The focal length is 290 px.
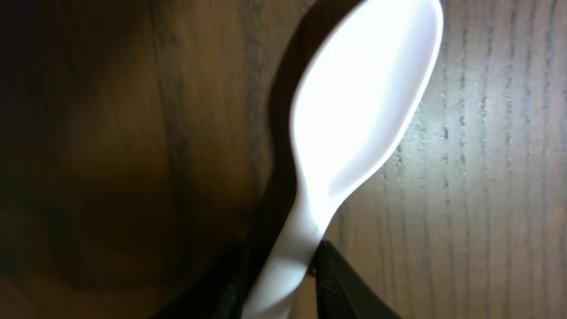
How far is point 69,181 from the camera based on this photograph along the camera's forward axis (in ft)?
0.280

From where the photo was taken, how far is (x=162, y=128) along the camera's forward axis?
3.22 inches

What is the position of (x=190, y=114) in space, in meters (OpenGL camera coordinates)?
(-0.025, 0.012, -0.081)

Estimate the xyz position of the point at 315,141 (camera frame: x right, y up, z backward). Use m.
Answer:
(0.010, 0.005, -0.082)

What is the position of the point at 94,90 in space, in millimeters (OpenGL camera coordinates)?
(-51, 18, -77)

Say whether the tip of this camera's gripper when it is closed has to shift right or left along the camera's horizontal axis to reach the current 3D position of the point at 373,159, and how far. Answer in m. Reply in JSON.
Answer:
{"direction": "right", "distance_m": 0.028}

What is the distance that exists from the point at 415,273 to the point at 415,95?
2.53 inches

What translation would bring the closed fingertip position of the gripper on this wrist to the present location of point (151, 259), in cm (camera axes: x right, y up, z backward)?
(-4.3, 0.1, 0.0)

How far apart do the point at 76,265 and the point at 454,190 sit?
4.99 inches

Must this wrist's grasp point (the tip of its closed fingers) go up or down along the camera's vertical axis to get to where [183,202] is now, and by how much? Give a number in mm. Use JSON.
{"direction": "up", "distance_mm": 21}

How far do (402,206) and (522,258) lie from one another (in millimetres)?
53

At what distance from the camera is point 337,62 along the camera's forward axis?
7.6 centimetres

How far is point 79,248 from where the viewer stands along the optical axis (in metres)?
0.093

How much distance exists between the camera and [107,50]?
7.4cm

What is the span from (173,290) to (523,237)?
4.90 inches

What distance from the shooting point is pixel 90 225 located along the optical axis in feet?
0.296

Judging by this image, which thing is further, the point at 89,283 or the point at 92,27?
the point at 89,283

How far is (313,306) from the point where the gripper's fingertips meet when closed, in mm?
26

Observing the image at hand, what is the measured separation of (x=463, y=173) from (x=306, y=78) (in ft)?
0.195

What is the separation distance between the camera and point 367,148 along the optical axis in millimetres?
84

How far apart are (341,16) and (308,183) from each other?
0.046 m

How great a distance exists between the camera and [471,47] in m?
0.079

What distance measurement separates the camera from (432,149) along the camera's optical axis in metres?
0.088
